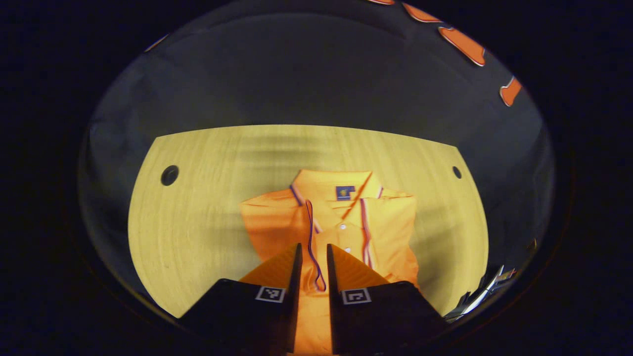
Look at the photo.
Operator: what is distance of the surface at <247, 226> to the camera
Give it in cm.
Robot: Looks like 25.1 centimetres.
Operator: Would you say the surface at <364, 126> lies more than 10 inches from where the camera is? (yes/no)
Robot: yes
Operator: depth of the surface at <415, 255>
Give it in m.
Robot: The depth is 0.254 metres.
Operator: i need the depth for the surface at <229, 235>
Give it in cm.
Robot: Close to 23.7 centimetres.
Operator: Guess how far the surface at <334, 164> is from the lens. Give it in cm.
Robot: Close to 34.6 centimetres.
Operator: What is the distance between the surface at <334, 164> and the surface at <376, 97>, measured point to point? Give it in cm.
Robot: Best guess: 20.6 centimetres.
